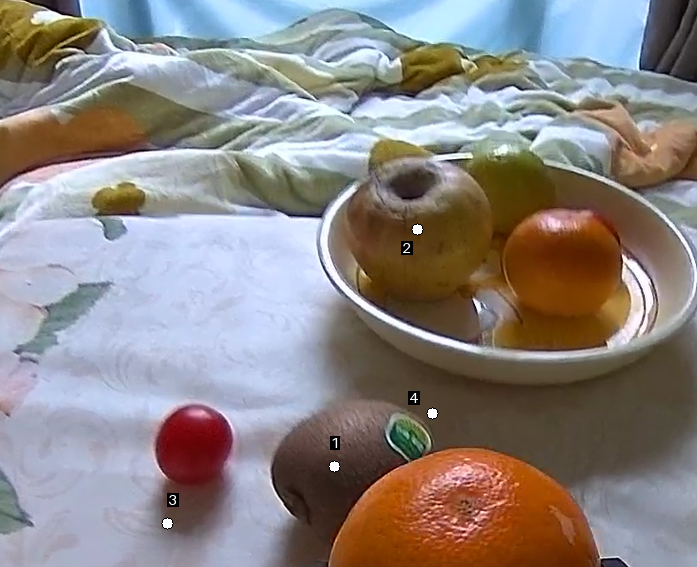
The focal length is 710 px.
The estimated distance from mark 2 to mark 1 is 12.6 centimeters.
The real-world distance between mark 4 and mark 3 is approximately 12.0 centimeters.
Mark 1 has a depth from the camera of 23.2 centimeters.
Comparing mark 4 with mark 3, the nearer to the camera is mark 3.
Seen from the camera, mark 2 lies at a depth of 31.8 centimeters.
